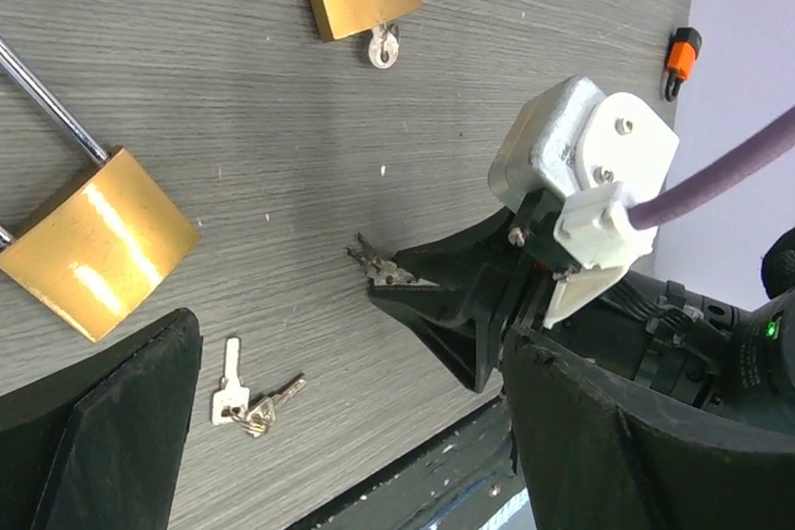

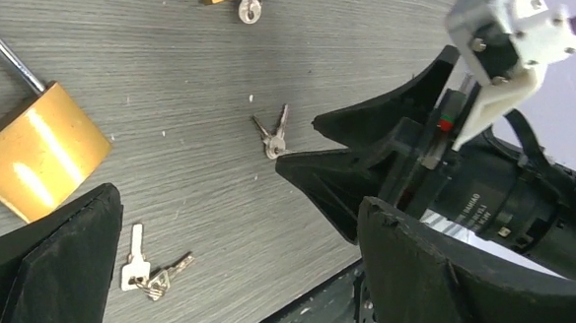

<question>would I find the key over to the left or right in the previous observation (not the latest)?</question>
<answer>Left.</answer>
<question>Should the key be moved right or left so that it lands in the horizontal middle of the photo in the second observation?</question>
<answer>Right.</answer>
